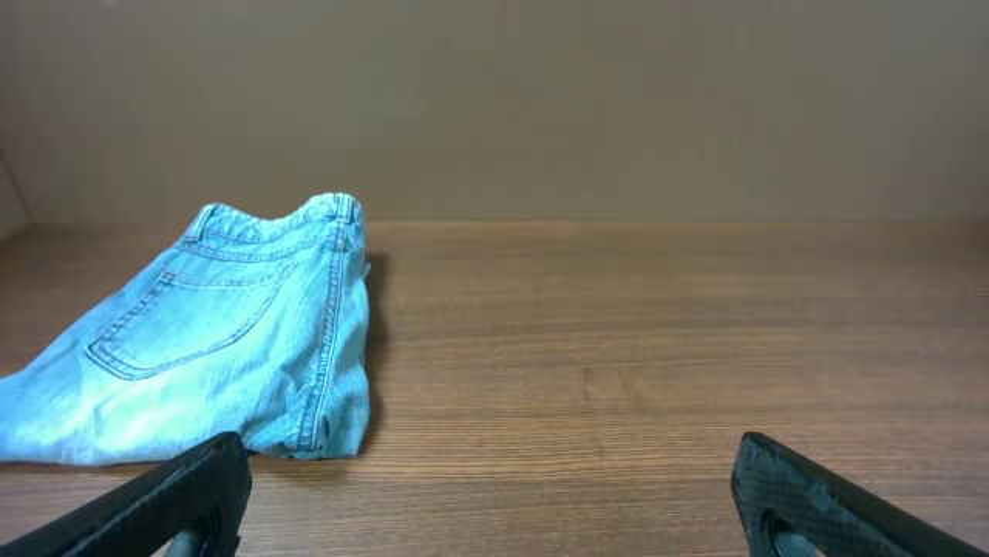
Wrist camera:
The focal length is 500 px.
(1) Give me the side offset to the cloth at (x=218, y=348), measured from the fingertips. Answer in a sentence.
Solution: Measured sideways from the fingers, the position of the cloth is 19.0cm left.
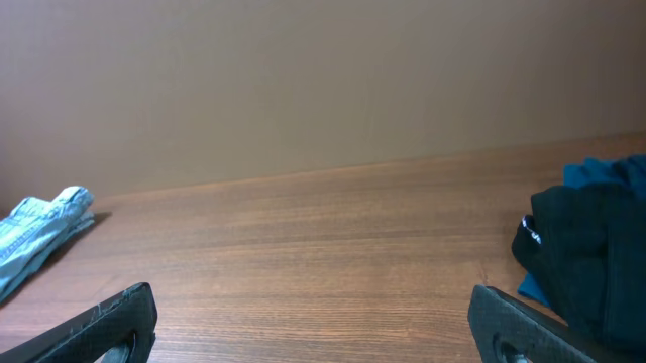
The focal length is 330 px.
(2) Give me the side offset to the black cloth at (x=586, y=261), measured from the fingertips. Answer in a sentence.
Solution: Measured sideways from the fingers, the position of the black cloth is 23.0cm right.
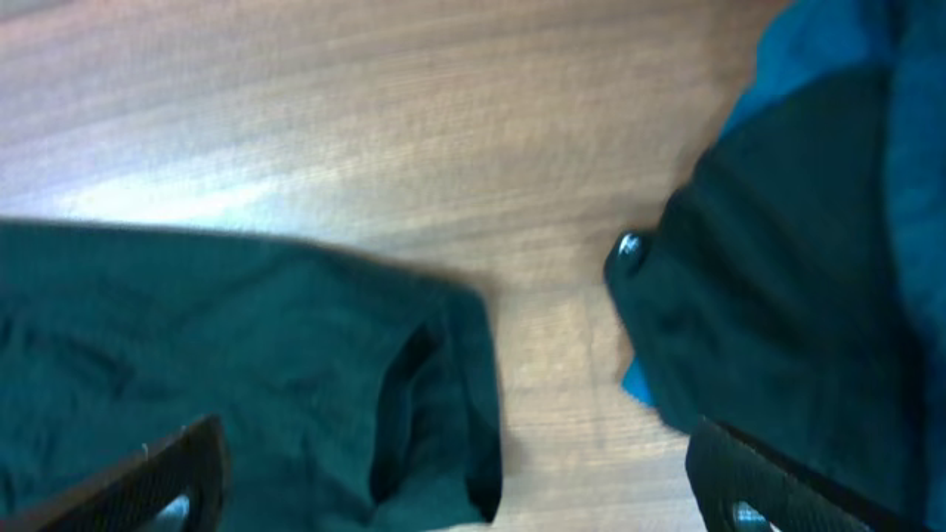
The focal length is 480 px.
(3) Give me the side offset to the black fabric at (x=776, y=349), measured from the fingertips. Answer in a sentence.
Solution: Measured sideways from the fingers, the position of the black fabric at (x=776, y=349) is 16.4cm right.
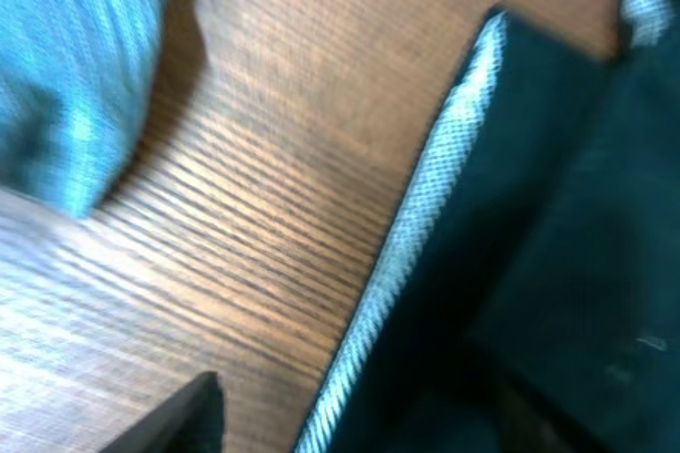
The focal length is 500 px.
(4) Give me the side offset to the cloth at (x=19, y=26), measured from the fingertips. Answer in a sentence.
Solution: Measured sideways from the fingers, the position of the cloth at (x=19, y=26) is 5.4cm left.
